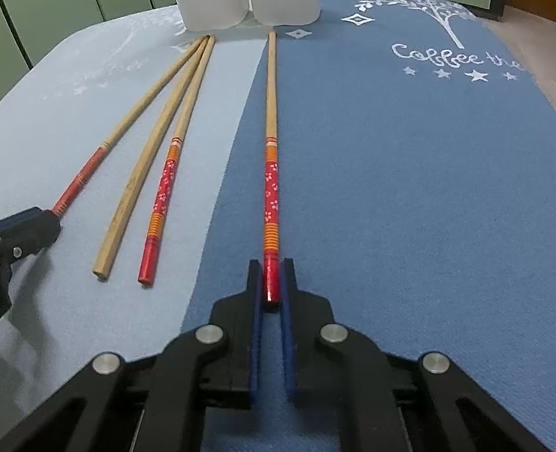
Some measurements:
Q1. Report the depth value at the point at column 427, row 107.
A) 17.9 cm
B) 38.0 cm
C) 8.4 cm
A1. A

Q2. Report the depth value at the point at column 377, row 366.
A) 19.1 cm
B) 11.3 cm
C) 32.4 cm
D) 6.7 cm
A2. D

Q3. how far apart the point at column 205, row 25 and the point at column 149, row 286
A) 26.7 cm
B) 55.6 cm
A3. A

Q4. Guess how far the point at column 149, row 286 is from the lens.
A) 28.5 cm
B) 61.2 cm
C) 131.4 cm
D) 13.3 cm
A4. D

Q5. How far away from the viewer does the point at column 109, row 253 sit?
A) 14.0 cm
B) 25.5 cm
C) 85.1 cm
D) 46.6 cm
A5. A

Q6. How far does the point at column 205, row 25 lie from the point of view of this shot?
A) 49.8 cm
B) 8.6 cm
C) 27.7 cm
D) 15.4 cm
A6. C

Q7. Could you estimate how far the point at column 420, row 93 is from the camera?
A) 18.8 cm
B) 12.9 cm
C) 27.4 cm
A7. A

